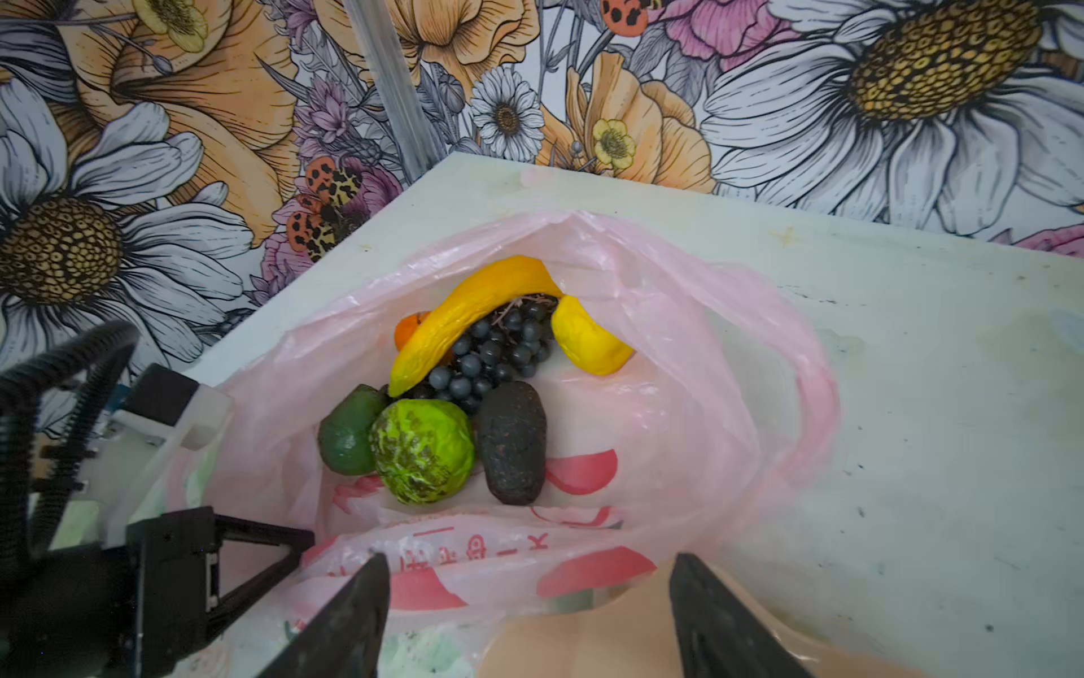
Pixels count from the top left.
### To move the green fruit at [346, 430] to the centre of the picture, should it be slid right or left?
Right.

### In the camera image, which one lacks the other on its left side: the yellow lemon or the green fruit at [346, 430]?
The green fruit.

